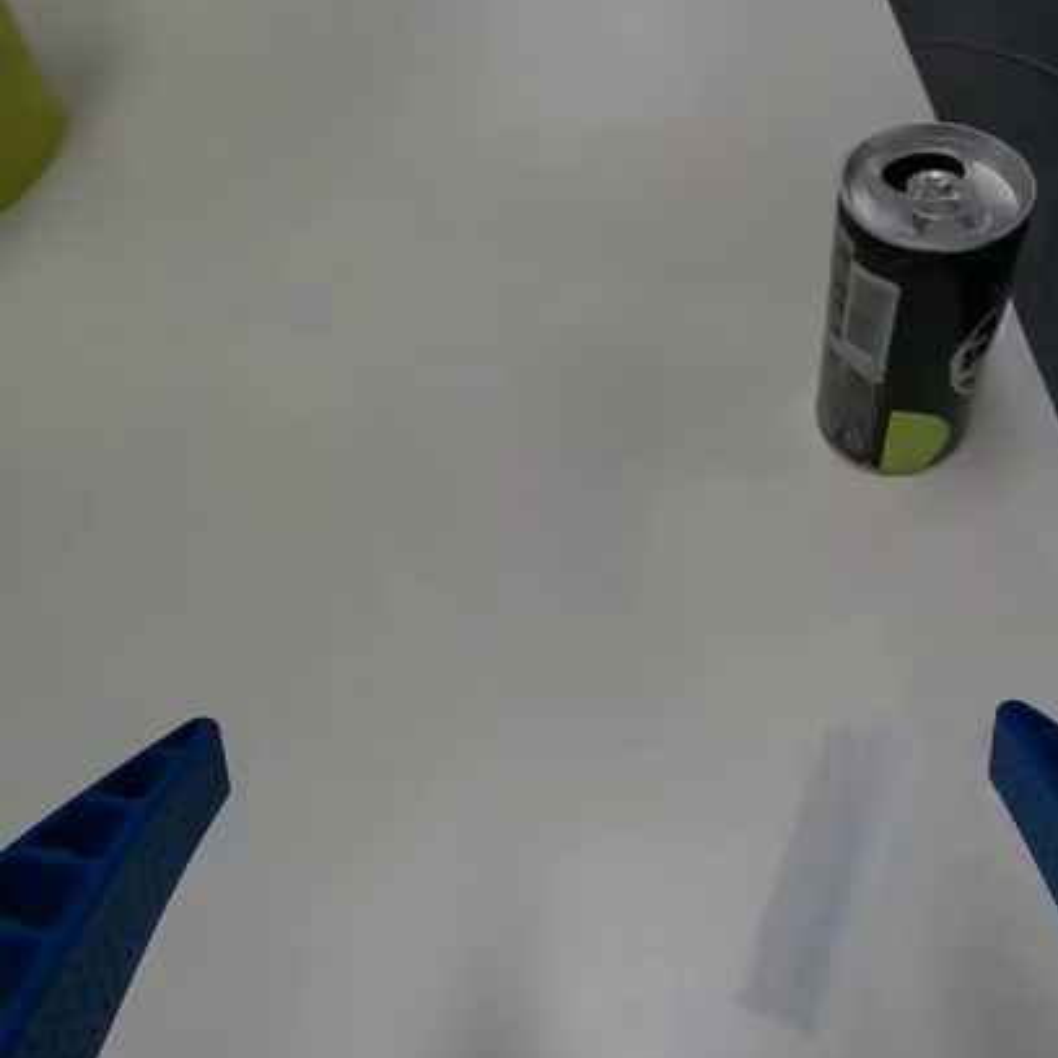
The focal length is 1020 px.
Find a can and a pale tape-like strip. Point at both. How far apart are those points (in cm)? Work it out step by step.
Can: at (921, 309), depth ≈ 28.1 cm
Pale tape-like strip: at (831, 864), depth ≈ 27.4 cm
Difference across the image ≈ 15.3 cm
Depth difference = 28.1 − 27.4 = 0.7 cm
Distance = √(difference across the image² + depth difference²) = √(15.3² + 0.7²) = 15.3 cm
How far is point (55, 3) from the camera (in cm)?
60.4
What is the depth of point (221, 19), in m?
0.573
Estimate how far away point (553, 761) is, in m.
0.298
